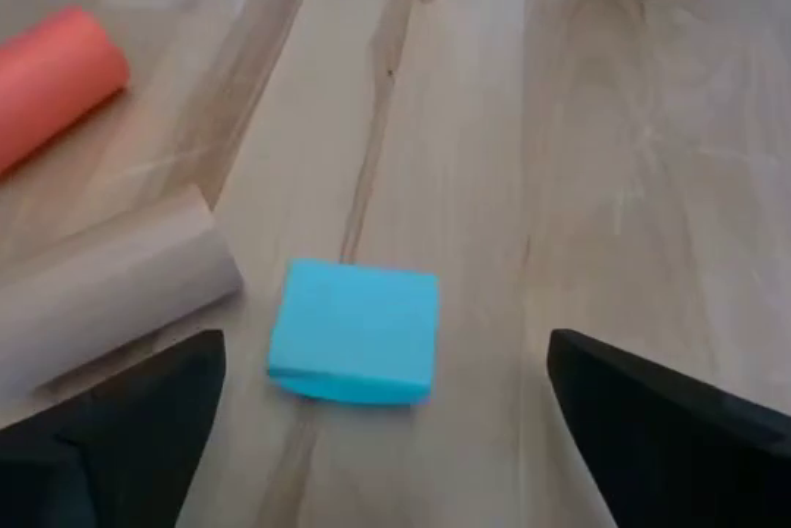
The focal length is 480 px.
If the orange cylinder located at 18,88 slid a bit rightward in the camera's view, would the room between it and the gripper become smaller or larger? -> Smaller.
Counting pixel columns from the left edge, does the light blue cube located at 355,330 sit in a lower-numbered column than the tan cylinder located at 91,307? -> No.
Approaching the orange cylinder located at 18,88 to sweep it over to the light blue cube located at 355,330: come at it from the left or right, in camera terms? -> Left.
